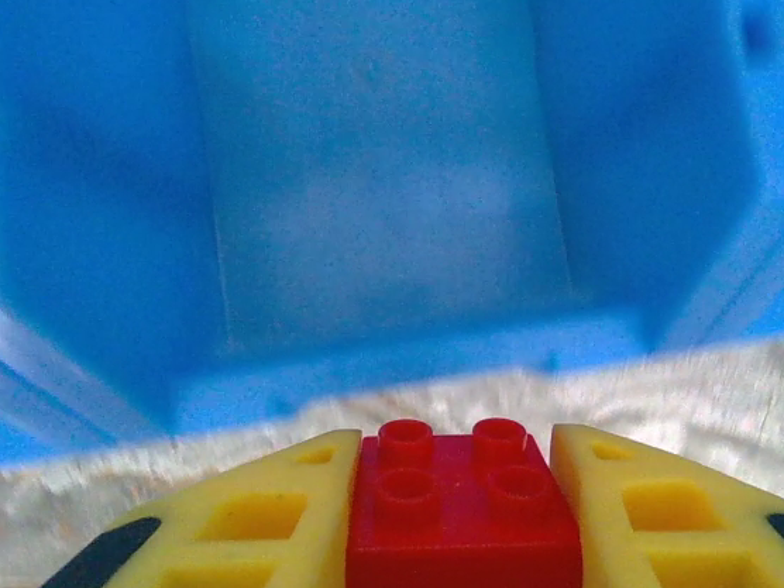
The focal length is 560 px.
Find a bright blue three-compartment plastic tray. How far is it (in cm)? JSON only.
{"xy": [332, 152], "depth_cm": 20.2}
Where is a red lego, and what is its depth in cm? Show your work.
Pixel: (453, 512)
Edges: (353, 504), (567, 504)
Span in pixels = 567 - 353 = 214 px
Physical span ≈ 2.7 cm
Distance = focal length × physical span / span in pixels = 560 × 2.7 / 214 = 7.1 cm
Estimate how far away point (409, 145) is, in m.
0.20
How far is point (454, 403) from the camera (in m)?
0.20
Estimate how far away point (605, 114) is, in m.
0.16
